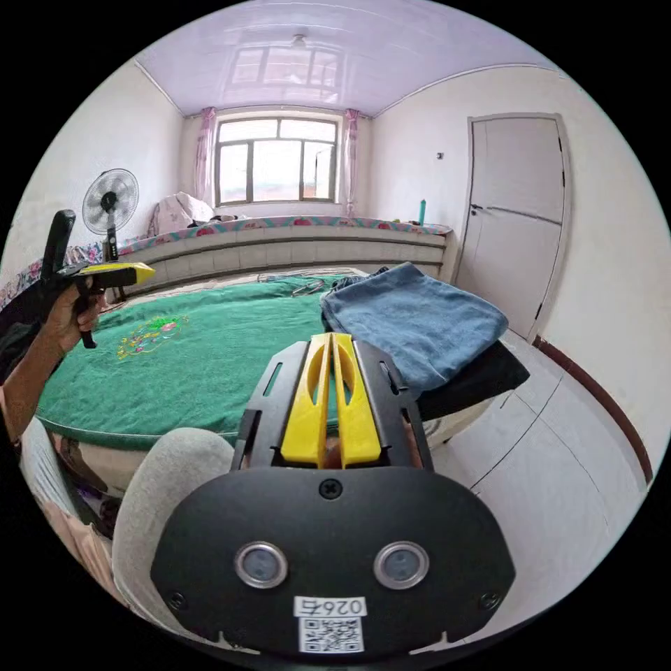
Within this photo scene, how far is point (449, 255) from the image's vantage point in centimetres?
230.1

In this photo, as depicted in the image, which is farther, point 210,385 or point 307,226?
point 307,226

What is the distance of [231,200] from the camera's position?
2996 mm

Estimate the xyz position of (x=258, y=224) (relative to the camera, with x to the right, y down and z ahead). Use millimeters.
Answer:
(-712, -1041, 1519)

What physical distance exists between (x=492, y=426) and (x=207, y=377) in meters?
1.230

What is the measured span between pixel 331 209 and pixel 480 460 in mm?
4491

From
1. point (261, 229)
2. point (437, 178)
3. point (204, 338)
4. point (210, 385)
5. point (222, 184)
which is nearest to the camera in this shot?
point (210, 385)

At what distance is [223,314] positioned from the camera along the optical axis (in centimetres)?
65.1

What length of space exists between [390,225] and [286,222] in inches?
45.06

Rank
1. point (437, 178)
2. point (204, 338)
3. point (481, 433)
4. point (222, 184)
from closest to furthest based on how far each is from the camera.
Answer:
point (204, 338), point (481, 433), point (437, 178), point (222, 184)

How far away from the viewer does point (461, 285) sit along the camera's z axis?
2236mm

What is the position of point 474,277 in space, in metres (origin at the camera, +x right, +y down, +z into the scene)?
(1.727, -0.775, 2.034)

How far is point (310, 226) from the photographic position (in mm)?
1705

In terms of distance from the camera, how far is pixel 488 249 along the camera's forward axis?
1.740 metres

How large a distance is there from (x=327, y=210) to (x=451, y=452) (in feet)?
14.383

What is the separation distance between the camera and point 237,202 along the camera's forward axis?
3053mm

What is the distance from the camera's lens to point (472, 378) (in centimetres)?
30.3

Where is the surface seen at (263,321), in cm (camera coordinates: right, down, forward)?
(-23.8, -5.6, 61.2)

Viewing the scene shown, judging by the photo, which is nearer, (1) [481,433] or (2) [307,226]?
(1) [481,433]

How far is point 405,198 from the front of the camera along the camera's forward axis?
2.708 meters

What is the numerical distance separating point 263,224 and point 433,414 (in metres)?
1.902

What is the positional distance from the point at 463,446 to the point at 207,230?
237.5cm

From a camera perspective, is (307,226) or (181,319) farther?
(307,226)
